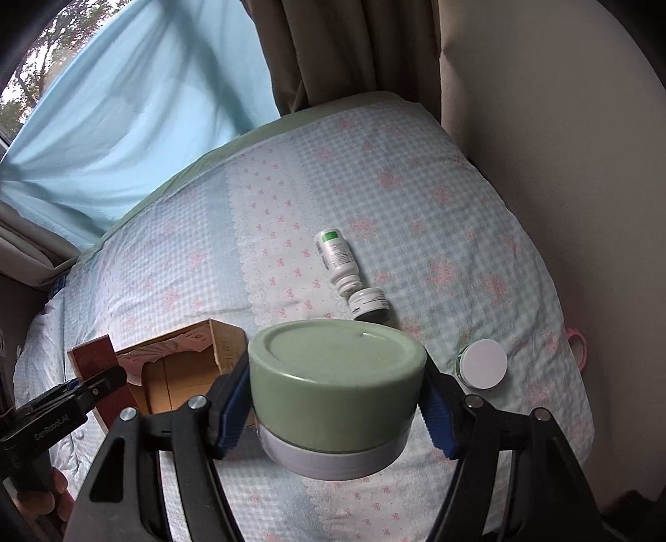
Between the spot at pixel [341, 245] and the spot at pixel [234, 407], the lens is nearest to the spot at pixel [234, 407].
The depth of the spot at pixel [257, 280] is 17.5 inches.
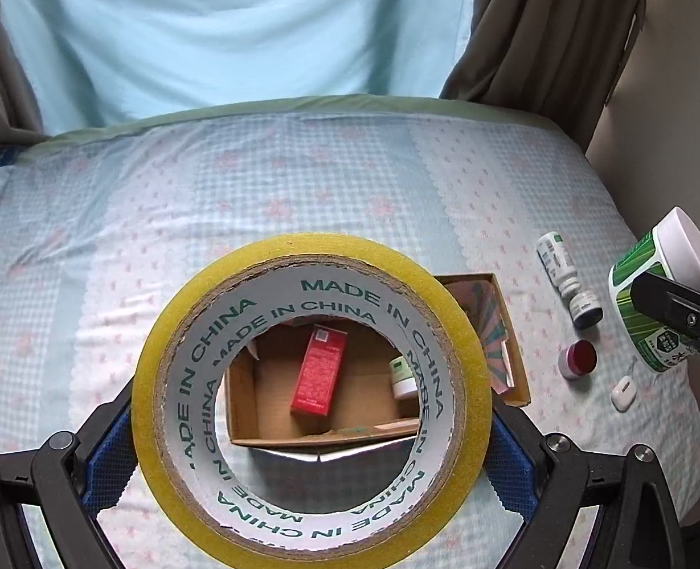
Between the spot at pixel [176, 383] and the spot at pixel [568, 323], the lens is nearest to the spot at pixel [176, 383].
The depth of the spot at pixel [302, 166] is 23.1 inches.
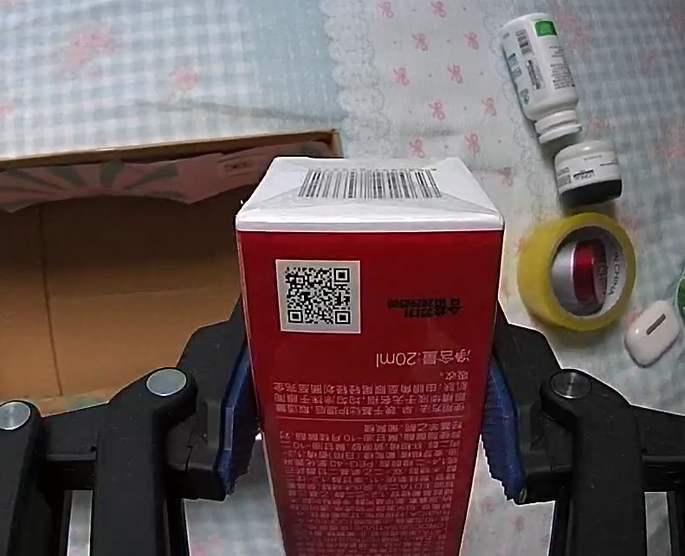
Between the spot at pixel [440, 503] and the spot at pixel [8, 227], the lens is nearest to the spot at pixel [440, 503].
The depth of the spot at pixel [63, 120] is 14.2 inches.
